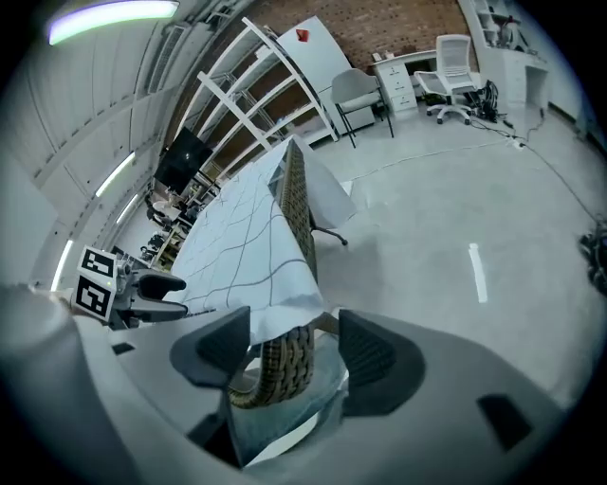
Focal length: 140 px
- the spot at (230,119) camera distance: 83 in.
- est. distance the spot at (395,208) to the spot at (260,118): 106 in.
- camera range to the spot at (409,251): 23 in.
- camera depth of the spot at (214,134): 94 in.
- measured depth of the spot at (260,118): 81 in.
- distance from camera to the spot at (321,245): 37 in.
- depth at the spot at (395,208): 29 in.
